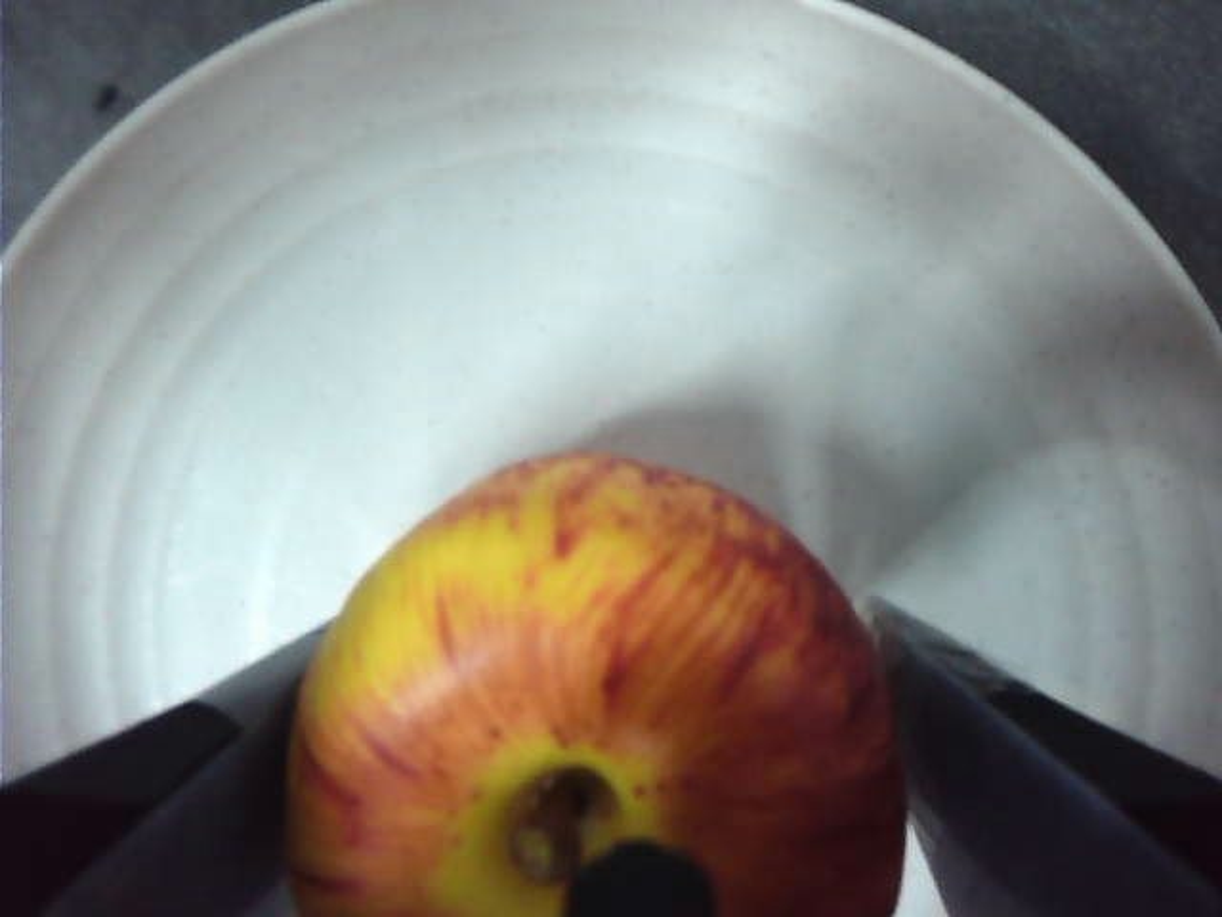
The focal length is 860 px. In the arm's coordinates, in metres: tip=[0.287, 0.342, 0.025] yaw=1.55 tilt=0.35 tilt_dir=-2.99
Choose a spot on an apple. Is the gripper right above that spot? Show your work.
Apple: at (596, 658)
Where the gripper would land: (625, 622)
Error right in the image ≈ 0.000 m
Error up in the image ≈ 0.008 m, ignoring height (the point only appears below the landing spot because of the viewpoint)
Image right, in the arm's axes = (cos(yaw), sin(yaw)) = (cos(1.55), sin(1.55)) = (0.021, 1.000)
Image up, in the arm's axes = (-sin(yaw), cos(yaw)) = (-1.000, 0.021)
Move = error right × image right + error up × image up = 0.000 × (0.021, 1.000) + 0.008 × (-1.000, 0.021) = (-0.008, 0.000) m
Target = tip + move = (0.287, 0.342) + (-0.008, 0.000) = (0.279, 0.342) m
Distance to move = √((-0.008)² + 0.000²) = 0.008 m
Lined up (within 0.02 m)? 0.008 < 0.02, so yes
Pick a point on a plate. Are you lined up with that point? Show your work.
Plate: at (413, 247)
Where the gripper would land: (625, 622)
Error right in the image ≈ -0.037 m
Error up in the image ≈ 0.060 m
Image right, in the arm's axes = (cos(yaw), sin(yaw)) = (cos(1.55), sin(1.55)) = (0.021, 1.000)
Image up, in the arm's axes = (-sin(yaw), cos(yaw)) = (-1.000, 0.021)
Move = error right × image right + error up × image up = -0.037 × (0.021, 1.000) + 0.060 × (-1.000, 0.021) = (-0.061, -0.036) m
Target = tip + move = (0.287, 0.342) + (-0.061, -0.036) = (0.226, 0.306) m
Distance to move = √((-0.061)² + (-0.036)²) = 0.071 m
Lined up (within 0.02 m)? 0.071 ≥ 0.02, so no
